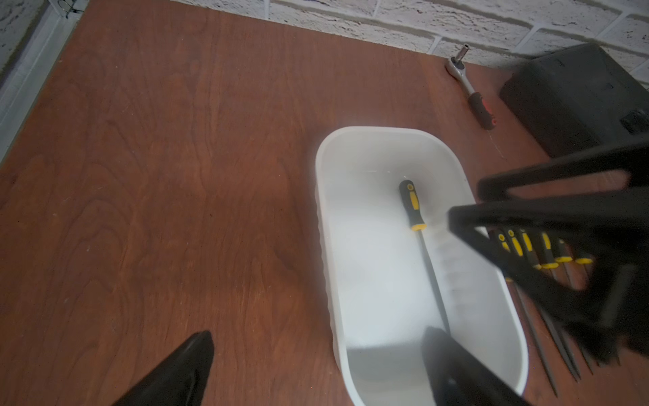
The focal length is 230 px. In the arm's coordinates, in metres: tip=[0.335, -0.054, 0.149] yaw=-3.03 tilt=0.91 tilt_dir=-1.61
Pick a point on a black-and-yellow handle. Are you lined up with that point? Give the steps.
Black-and-yellow handle: pixel (406, 186)
Spot straight below the gripper: (294, 323)
Offset right in the image ≈ 0.136 m
Offset up in the image ≈ 0.149 m
Image right, in the arm's axes = (cos(yaw), sin(yaw)) = (cos(-3.03), sin(-3.03)) = (-0.994, -0.111)
Image up, in the arm's axes = (-sin(yaw), cos(yaw)) = (0.111, -0.994)
Move = offset right × image right + offset up × image up = 0.136 × (-0.994, -0.111) + 0.149 × (0.111, -0.994) = (-0.119, -0.163) m
Target = tip + move = (0.335, -0.054) + (-0.119, -0.163) = (0.216, -0.217) m
Distance to move = √((-0.119)² + (-0.163)²) = 0.202 m
Lined up (within 0.02 m)? 0.202 ≥ 0.02, so no
